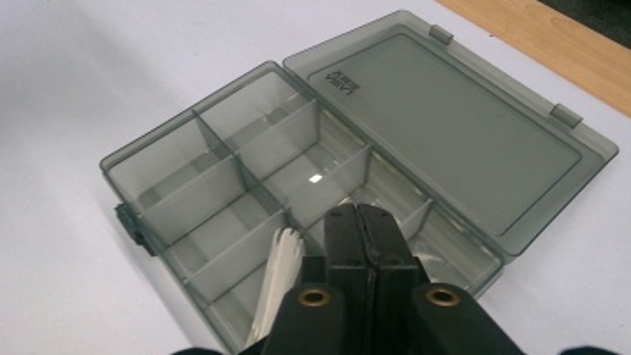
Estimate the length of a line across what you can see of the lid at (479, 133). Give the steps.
Physical size ≈ 21.1 cm
Opposite edges: (356, 30), (565, 205)
Size in pixels = √((565 − 356)² + (205 − 30)²) = 273 px
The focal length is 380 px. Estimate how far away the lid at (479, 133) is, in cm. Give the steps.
Distance from the camera = focal length × physical size ÷ size in pixels = 380 × 21.1 ÷ 273 = 29.4 cm
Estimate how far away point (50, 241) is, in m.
0.246
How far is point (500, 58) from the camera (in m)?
0.311
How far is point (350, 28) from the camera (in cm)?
33.6
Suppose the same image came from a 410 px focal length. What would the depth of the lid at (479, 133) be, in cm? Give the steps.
Distance from the camera = focal length × physical size ÷ size in pixels = 410 × 21.1 ÷ 273 = 31.7 cm
